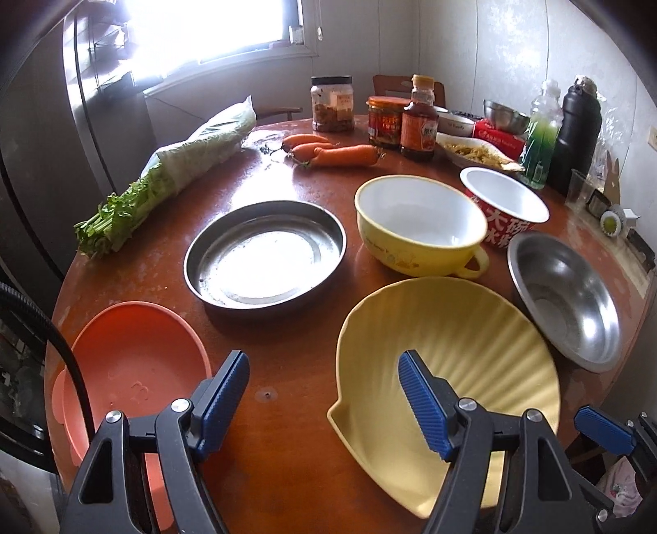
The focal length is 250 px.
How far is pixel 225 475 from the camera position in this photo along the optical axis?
0.106 meters

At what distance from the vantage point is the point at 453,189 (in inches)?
8.04

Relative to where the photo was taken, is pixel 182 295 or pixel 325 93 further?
pixel 325 93

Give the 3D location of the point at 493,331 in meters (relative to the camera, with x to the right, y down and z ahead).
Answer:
(0.116, 0.031, 0.144)

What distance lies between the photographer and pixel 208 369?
121mm

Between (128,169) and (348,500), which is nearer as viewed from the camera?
(348,500)

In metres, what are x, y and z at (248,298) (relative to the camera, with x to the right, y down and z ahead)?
(-0.060, 0.009, 0.189)

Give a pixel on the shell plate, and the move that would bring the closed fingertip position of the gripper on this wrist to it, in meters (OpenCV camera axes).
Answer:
(448, 349), offset (0.079, 0.006, 0.016)

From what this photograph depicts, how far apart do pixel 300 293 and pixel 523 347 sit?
0.157m

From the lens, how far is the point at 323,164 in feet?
1.105

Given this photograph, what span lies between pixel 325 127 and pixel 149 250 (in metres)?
0.450

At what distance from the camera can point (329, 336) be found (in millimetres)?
167

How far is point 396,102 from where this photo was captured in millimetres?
341

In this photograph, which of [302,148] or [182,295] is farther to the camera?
[302,148]

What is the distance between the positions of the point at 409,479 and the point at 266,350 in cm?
11.9

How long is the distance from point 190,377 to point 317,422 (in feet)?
0.280

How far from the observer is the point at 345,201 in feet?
0.909

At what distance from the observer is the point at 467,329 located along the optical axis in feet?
0.495
